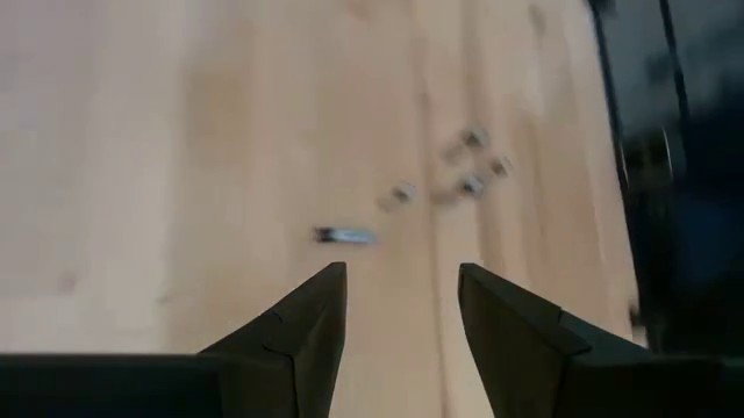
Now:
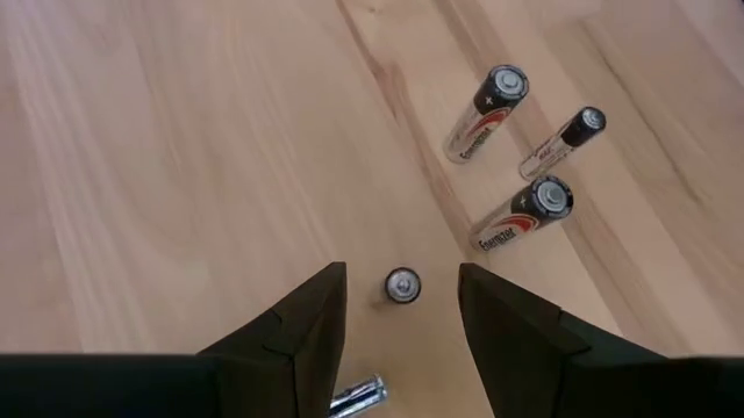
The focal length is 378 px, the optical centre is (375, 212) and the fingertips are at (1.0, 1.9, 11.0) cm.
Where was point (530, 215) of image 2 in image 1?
[465, 189]
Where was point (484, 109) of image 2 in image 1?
[466, 141]
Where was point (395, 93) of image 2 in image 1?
[427, 115]
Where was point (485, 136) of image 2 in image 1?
[460, 152]
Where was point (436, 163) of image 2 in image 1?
[431, 157]
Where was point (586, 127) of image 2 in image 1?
[501, 166]
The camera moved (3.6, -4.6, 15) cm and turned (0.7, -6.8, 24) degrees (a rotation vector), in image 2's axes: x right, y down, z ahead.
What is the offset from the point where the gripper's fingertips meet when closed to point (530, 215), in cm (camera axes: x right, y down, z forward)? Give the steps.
Match in image 1: (465, 189)
Lens distortion: small
Corrected for the turn = (465, 189) rotated by (-0.7, 6.8, -24) degrees = (496, 148)
Parallax in y = 148 - 215 = -67 px
Pixels from centre = 148 - 212 = -64 px
Depth = (focal length * move down - pixels from centre * move ahead) / parallax = (378 * (-4.6) - (-64) * 15) / (-67) = (-1738.8 - (-960)) / (-67) = -778.8 / (-67) = 11.6 cm
Right of the camera = (x - centre x) * depth / focal length = (530 - 375) * 11.6 / 378 = 4.8 cm
Down from the camera = (y - centre y) * depth / focal length = (215 - 212) * 11.6 / 378 = 0.1 cm
From the fingertips = (right, down, depth) - fingertips = (4.8, 0.1, 11.6) - (1.0, 1.9, 11.0) = (3.8, -1.8, 0.6) cm
Would closing now pinch that exact spot? maybe
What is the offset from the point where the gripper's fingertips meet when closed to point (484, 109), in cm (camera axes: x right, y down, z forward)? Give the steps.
Match in image 1: (466, 141)
Lens distortion: small
Corrected for the turn = (466, 141) rotated by (-0.7, 6.8, -24) degrees = (476, 102)
Parallax in x = 476 - 484 = -8 px, too small to triangulate
Depth ~ 12.9 cm
Right of the camera = (x - centre x) * depth / focal length = (484 - 375) * 12.9 / 378 = 3.7 cm
Down from the camera = (y - centre y) * depth / focal length = (109 - 212) * 12.9 / 378 = -3.5 cm
From the fingertips = (right, down, depth) - fingertips = (3.7, -3.5, 12.9) - (1.0, 1.9, 11.0) = (2.7, -5.4, 1.9) cm
Would closing now pinch that exact spot? no
